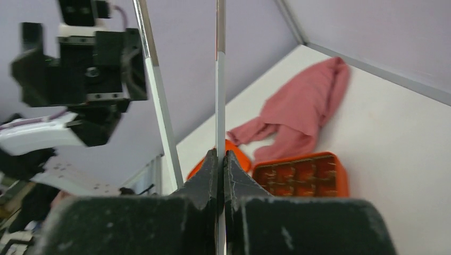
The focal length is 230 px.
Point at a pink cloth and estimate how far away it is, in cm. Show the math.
Position in the image: (299, 108)
Opposite edges: (254, 154), (349, 75)
Span in the image = sqrt((349 - 254)^2 + (154 - 75)^2) = 124 px
Physical span: about 31.2 cm
Depth = focal length * physical span / span in the image = 230 * 31.2 / 124 = 57.9 cm
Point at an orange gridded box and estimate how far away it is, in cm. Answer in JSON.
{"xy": [309, 175], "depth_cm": 44.0}
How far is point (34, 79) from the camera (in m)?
0.230
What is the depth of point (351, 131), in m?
0.488
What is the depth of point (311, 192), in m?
0.423
